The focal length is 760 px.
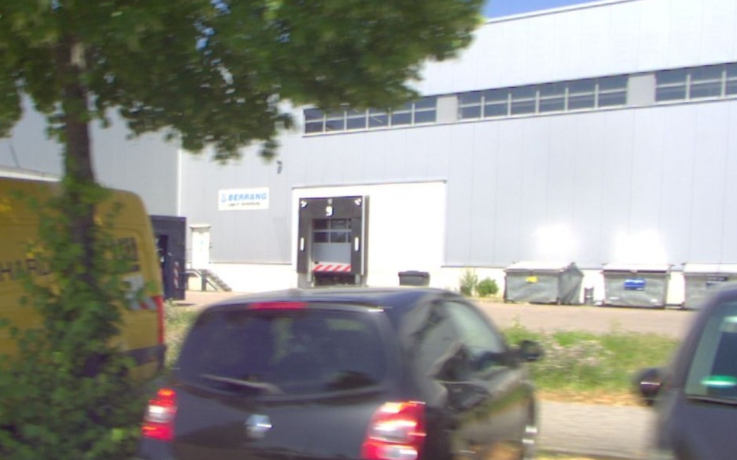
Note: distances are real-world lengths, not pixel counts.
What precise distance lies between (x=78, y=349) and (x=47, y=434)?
68 centimetres

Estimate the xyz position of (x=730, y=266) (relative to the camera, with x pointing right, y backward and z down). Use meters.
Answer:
(11.73, -27.83, 1.27)

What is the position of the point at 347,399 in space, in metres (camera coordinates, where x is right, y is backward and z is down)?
(-0.09, -3.48, 0.74)

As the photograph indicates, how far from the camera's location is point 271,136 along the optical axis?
5603 millimetres

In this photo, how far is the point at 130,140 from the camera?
6721 mm

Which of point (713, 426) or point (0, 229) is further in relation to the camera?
point (0, 229)

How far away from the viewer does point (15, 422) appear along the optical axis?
5443 mm

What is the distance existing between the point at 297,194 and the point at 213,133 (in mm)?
30895

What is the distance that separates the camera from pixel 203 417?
12.0 feet

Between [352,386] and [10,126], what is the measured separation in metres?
2.92

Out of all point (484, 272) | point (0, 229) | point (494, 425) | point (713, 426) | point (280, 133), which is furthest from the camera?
point (484, 272)

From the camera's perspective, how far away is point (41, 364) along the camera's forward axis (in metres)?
5.76

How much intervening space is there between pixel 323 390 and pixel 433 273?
102 feet

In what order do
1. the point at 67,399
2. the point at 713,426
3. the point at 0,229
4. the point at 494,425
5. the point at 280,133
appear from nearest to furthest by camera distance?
the point at 713,426 < the point at 494,425 < the point at 67,399 < the point at 280,133 < the point at 0,229

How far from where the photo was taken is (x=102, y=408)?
5.41 metres

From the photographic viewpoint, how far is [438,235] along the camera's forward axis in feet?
113

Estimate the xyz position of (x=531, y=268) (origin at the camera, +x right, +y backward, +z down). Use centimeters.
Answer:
(578, -2917, 138)

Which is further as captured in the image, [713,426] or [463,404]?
[463,404]

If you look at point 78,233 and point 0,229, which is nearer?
point 78,233

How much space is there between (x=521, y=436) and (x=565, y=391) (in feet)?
12.6

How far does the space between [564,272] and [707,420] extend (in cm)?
2577

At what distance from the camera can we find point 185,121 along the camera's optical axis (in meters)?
5.44

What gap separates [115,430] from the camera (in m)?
4.98
